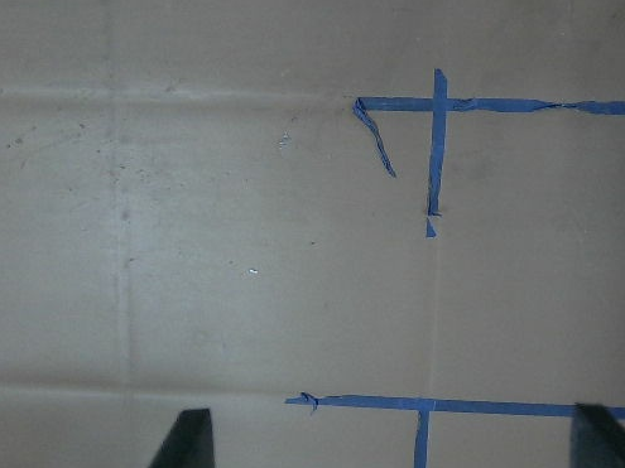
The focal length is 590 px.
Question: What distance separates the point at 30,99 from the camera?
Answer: 18.4 in.

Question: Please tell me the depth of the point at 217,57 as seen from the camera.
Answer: 17.6 in.

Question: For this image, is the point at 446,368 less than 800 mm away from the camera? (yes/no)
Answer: Yes.

